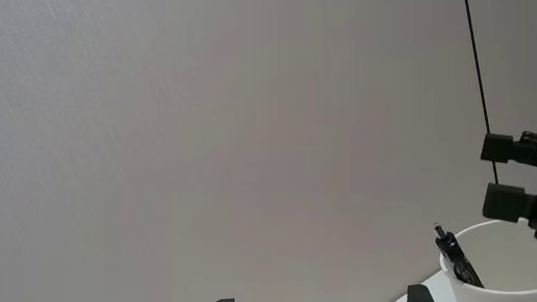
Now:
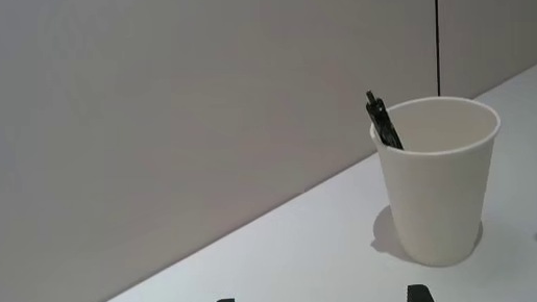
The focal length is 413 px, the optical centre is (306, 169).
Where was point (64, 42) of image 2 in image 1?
[133, 188]
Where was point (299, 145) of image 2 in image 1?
[360, 269]
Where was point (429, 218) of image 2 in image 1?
out of view
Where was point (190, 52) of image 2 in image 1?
[249, 186]
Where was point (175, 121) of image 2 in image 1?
[234, 254]
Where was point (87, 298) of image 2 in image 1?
out of view
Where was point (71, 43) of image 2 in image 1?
[139, 188]
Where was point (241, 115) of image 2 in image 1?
[299, 243]
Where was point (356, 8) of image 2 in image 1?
[408, 129]
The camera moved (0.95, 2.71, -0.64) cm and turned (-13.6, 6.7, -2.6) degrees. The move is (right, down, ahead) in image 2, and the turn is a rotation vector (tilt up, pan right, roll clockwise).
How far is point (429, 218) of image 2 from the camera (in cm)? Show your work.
In image 1: out of view, so can't triangulate
Depth by eye ≈ 29.8 cm
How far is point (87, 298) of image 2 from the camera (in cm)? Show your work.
In image 1: out of view, so can't triangulate
Depth by eye ≈ 35.8 cm
